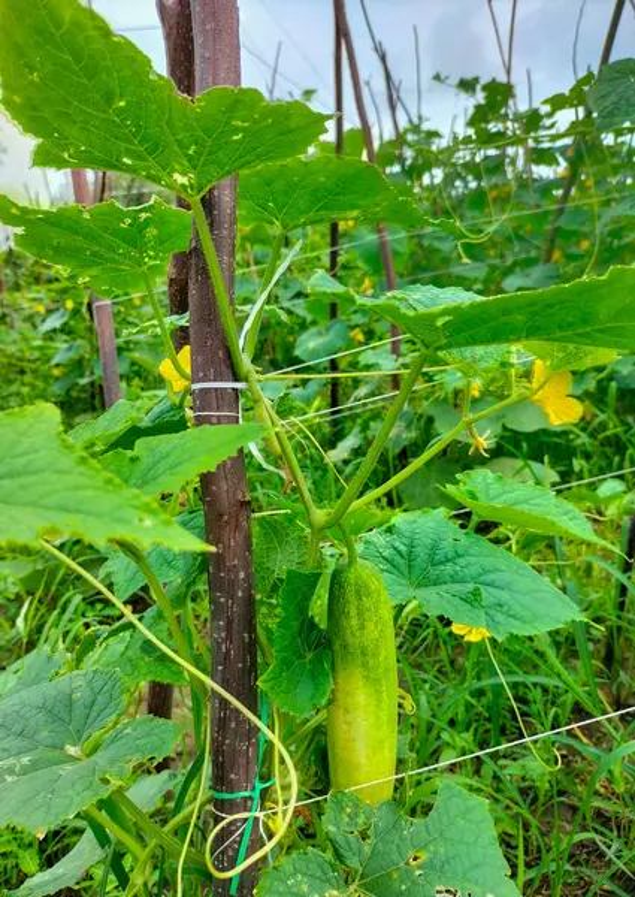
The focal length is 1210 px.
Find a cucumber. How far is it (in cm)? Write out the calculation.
Location: (363, 683)
Edges: (357, 561), (366, 800)
Size in pixels = sqrt((366 - 357)**2 + (800 - 561)**2) = 239 px
Actual size ~ 18.6 cm
Distance from the camera = focal length * actual size / size in pixels = 1210 * 18.6 / 239 = 94.2 cm
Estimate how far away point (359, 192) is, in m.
0.884
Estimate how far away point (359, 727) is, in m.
0.939
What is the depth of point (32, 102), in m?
0.785
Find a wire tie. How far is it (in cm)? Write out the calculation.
Location: (218, 384)
Edges: (191, 386), (248, 384)
Size in pixels = sqrt((248 - 191)**2 + (386 - 384)**2) = 57 px
Actual size ~ 4.3 cm
Distance from the camera = focal length * actual size / size in pixels = 1210 * 4.3 / 57 = 91.3 cm
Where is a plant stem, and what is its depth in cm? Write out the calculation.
Location: (377, 444)
Edges: (329, 526), (425, 352)
Size in pixels = sqrt((425 - 329)**2 + (526 - 352)**2) = 199 px
Actual size ~ 14.4 cm
Distance from the camera = focal length * actual size / size in pixels = 1210 * 14.4 / 199 = 87.6 cm
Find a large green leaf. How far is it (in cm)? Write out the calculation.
Location: (401, 854)
Edges: (263, 875), (496, 845)
Size in pixels = sqrt((496 - 263)**2 + (875 - 845)**2) = 235 px
Actual size ~ 18.2 cm
Distance from the camera = focal length * actual size / size in pixels = 1210 * 18.2 / 235 = 93.7 cm
